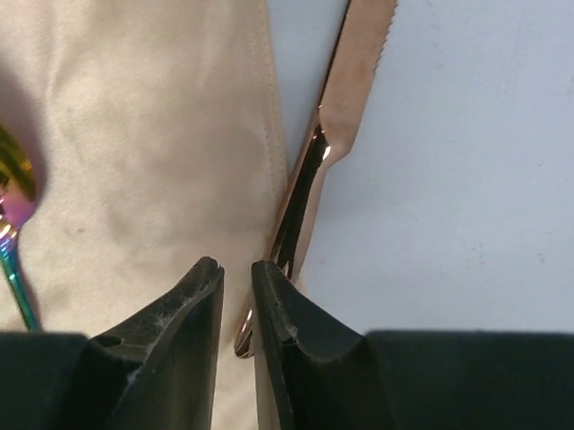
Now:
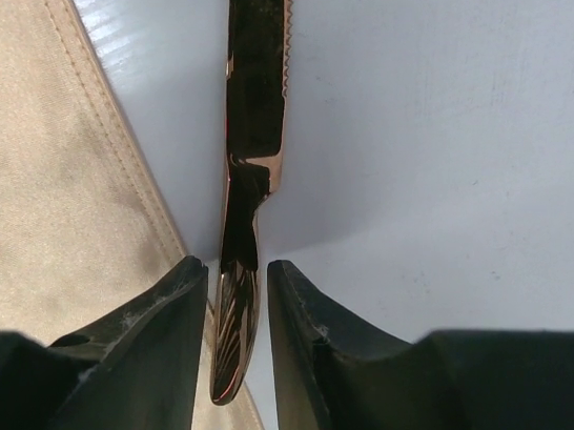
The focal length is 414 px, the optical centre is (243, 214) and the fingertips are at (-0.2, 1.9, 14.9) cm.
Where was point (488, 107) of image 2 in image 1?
[564, 96]
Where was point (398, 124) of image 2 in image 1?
[488, 99]
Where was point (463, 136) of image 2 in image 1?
[538, 119]
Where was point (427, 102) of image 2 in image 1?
[516, 82]
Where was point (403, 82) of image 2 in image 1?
[499, 61]
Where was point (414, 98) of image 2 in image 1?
[506, 77]
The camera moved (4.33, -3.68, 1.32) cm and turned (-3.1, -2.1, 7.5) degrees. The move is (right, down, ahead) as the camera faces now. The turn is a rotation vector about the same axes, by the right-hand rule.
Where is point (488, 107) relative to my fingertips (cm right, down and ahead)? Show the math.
In image 1: (564, 96)
Lens distortion: small
Corrected for the turn = (564, 96) rotated by (3.1, 2.1, -7.5) degrees = (575, 23)
Parallax in x = 575 - 488 = 87 px
Pixels from centre = 575 - 243 = 332 px
Depth = (focal length * move right - pixels from centre * move ahead) / parallax = (414 * 4.33 - 332 * 1.32) / 87 = (1792.62 - 438.24) / 87 = 1354.38 / 87 = 15.6 cm
Right of the camera = (x - centre x) * depth / focal length = (488 - 243) * 15.6 / 414 = 9.2 cm
Down from the camera = (y - centre y) * depth / focal length = (107 - 214) * 15.6 / 414 = -4.0 cm
Offset = (right, down, depth) - fingertips = (9.2, -4.0, 15.6) - (-0.2, 1.9, 14.9) = (9.4, -5.9, 0.7) cm
Between the fingers? no
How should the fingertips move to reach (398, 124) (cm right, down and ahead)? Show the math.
In image 1: (488, 99)
Lens distortion: small
Corrected for the turn = (488, 99) rotated by (3.1, 2.1, -7.5) degrees = (494, 38)
Parallax in x = 494 - 398 = 96 px
Pixels from centre = 494 - 243 = 251 px
Depth = (focal length * move right - pixels from centre * move ahead) / parallax = (414 * 4.33 - 251 * 1.32) / 96 = (1792.62 - 331.32) / 96 = 1461.3 / 96 = 15.2 cm
Right of the camera = (x - centre x) * depth / focal length = (398 - 243) * 15.2 / 414 = 5.7 cm
Down from the camera = (y - centre y) * depth / focal length = (124 - 214) * 15.2 / 414 = -3.3 cm
Offset = (right, down, depth) - fingertips = (5.7, -3.3, 15.2) - (-0.2, 1.9, 14.9) = (5.9, -5.2, 0.3) cm
Between the fingers? no
